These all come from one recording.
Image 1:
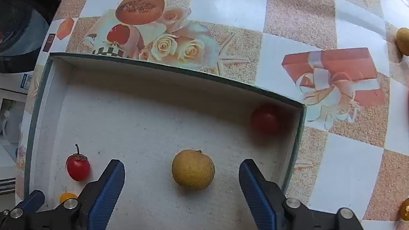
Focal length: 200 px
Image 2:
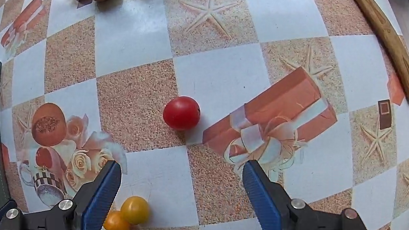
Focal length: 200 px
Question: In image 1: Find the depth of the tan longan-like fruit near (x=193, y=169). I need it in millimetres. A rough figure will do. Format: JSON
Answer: {"answer_mm": 123}

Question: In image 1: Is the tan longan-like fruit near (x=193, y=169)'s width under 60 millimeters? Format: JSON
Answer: {"answer": true}

